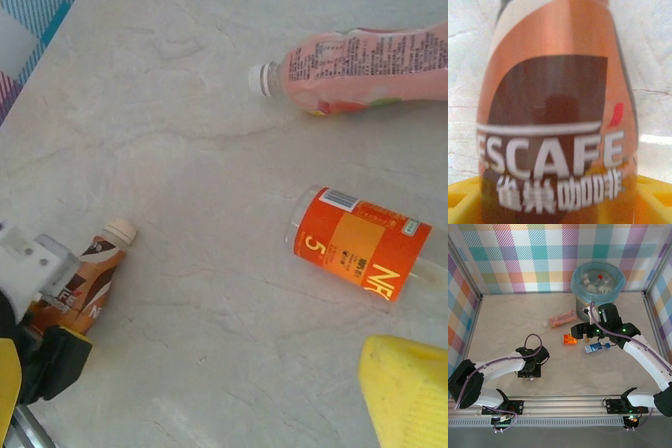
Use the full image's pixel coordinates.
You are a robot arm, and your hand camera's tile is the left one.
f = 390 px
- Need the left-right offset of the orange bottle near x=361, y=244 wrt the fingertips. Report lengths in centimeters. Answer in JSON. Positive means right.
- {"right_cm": 11.7}
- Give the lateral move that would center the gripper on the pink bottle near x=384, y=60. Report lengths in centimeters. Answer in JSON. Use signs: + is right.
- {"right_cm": 15.0}
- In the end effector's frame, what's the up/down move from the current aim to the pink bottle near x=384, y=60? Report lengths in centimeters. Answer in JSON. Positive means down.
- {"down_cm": -4.5}
